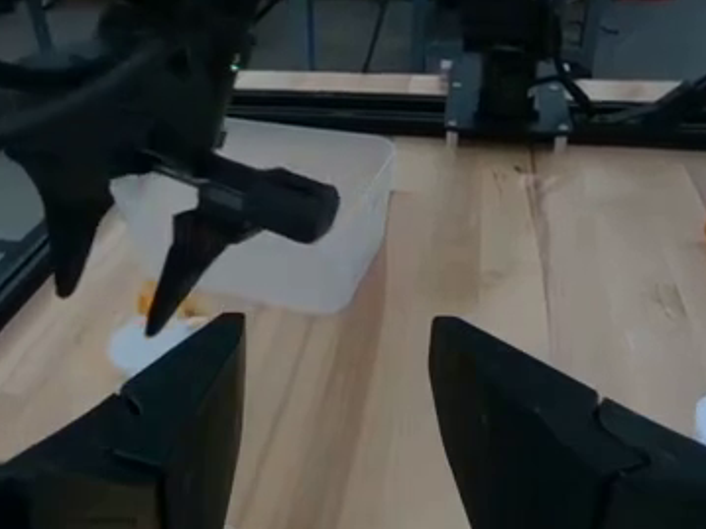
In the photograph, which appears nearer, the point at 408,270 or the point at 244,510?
the point at 244,510

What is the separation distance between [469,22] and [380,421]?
40.4cm

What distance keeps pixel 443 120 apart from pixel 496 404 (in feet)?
2.074

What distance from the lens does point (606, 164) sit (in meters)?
0.639

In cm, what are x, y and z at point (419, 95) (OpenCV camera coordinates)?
(7.7, -19.8, 74.7)

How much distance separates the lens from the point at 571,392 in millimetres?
80

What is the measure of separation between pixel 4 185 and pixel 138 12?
2.496 m

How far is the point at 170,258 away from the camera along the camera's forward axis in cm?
29.1

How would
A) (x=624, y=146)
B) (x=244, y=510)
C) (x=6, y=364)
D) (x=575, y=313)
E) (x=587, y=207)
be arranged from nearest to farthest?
(x=244, y=510) < (x=6, y=364) < (x=575, y=313) < (x=587, y=207) < (x=624, y=146)

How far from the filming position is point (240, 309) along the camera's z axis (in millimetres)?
468

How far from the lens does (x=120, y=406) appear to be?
0.071 meters

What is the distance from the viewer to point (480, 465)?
88 millimetres

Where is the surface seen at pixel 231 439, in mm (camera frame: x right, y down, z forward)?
(-18, 25, 92)

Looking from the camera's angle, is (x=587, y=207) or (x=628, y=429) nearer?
(x=628, y=429)

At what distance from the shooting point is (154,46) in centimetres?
24.7

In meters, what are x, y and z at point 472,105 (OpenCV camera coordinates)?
(0.125, -0.168, 0.679)

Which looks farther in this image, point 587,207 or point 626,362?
point 587,207

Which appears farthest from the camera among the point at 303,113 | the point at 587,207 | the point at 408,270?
the point at 303,113

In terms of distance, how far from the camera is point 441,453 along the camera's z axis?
0.371 m

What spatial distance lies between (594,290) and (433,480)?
211 millimetres

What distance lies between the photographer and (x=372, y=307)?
471 mm

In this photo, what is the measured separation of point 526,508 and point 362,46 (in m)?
3.330

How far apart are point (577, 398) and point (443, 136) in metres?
0.636
